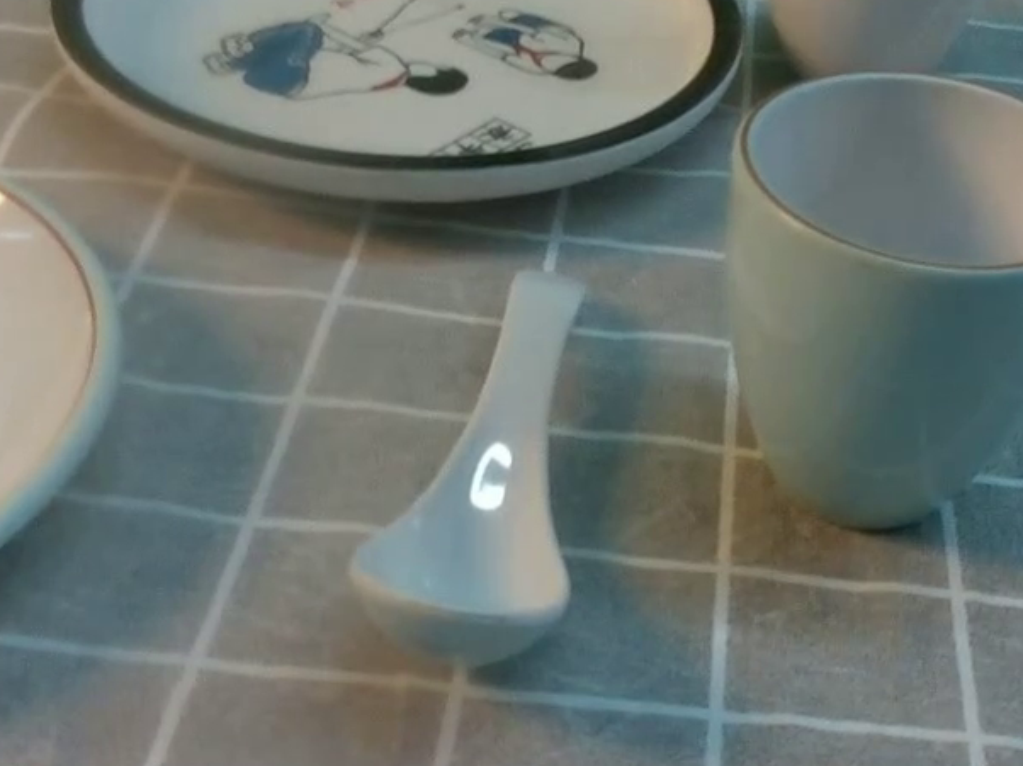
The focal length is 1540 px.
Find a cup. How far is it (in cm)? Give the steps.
Position in the image: (921, 196)
Edges: (903, 523), (936, 79)
Span in pixels = √((936 - 903)² + (523 - 79)²) = 445 px
True span ≈ 9.3 cm
Depth = focal length · true span / span in pixels = 1540 · 9.3 / 445 = 32.2 cm
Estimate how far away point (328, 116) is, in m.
0.425
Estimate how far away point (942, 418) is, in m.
0.300
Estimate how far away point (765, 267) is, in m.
0.293
